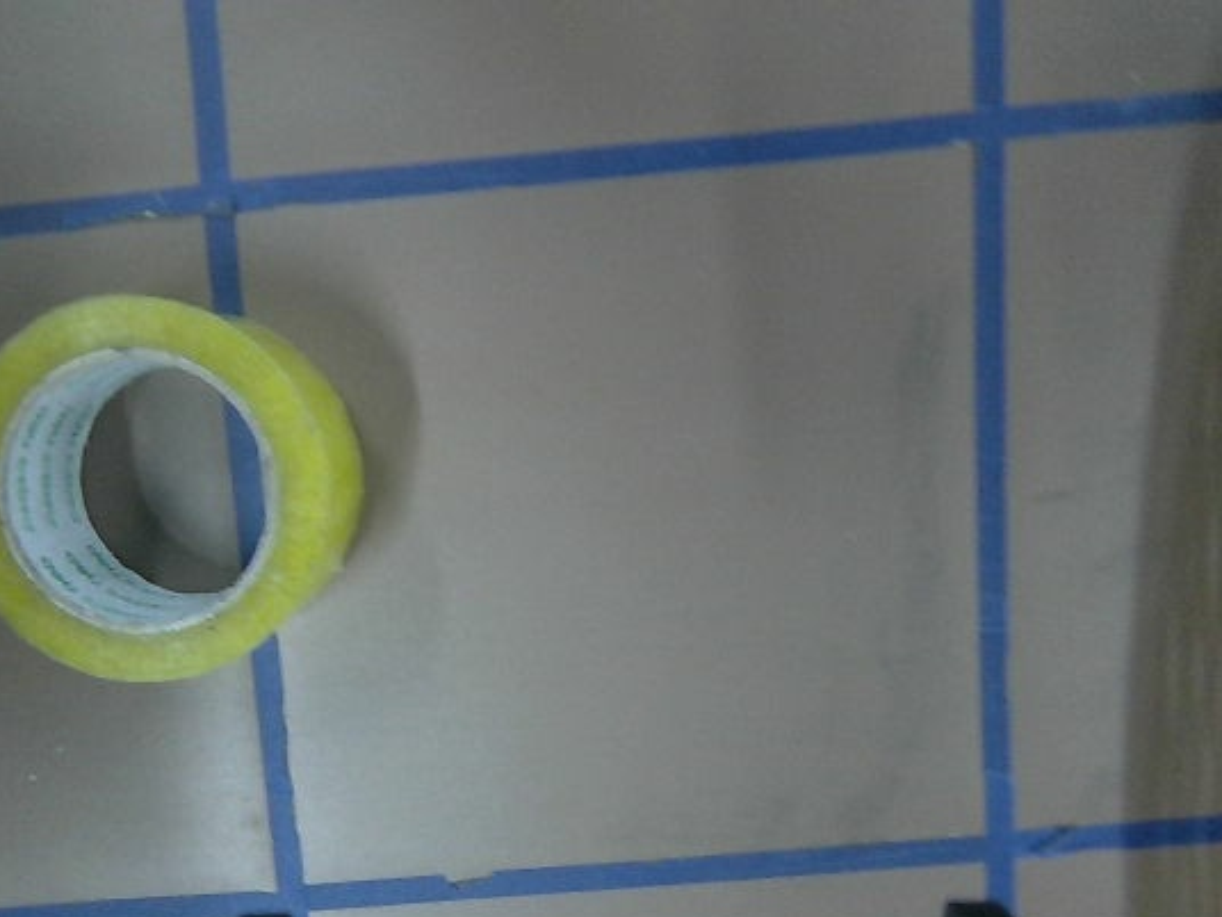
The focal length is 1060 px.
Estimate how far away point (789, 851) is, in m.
0.362
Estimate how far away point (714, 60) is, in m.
0.324
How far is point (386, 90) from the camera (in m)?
0.328
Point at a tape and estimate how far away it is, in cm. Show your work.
Location: (35, 553)
Endpoints: (7, 343), (283, 619)
Apparent size = sqrt((283 - 7)**2 + (619 - 343)**2) = 390 px
Actual size ~ 10.9 cm
Depth = focal length * actual size / apparent size = 1060 * 10.9 / 390 = 29.6 cm
